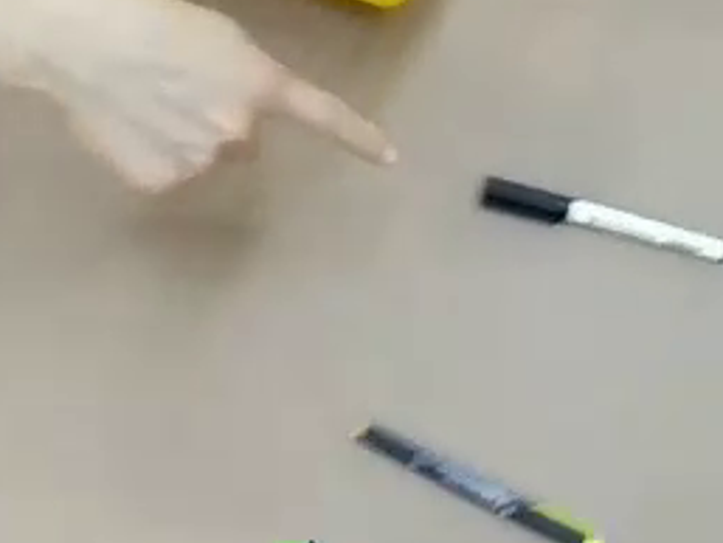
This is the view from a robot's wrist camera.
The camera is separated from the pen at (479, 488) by 49.8cm.
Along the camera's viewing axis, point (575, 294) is 52.5cm out.
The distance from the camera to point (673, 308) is 51.5cm.
